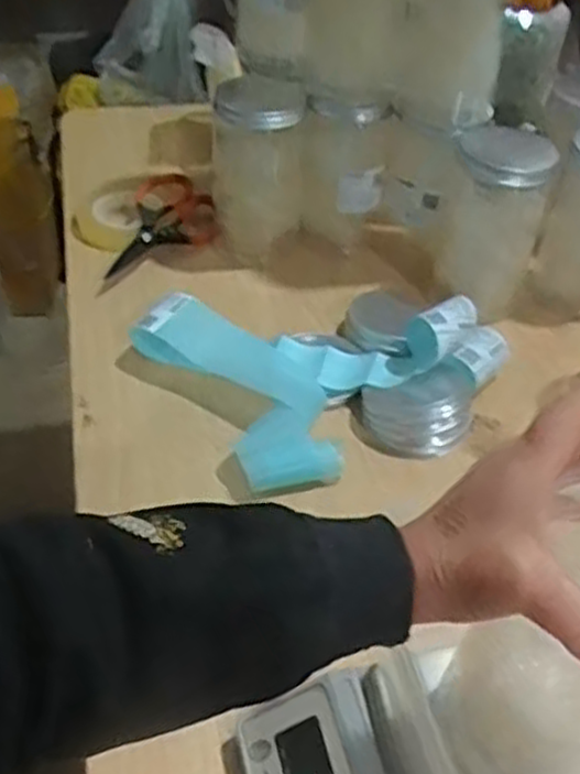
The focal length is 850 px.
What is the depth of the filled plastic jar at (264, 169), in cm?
95.5
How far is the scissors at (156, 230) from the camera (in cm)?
98.4
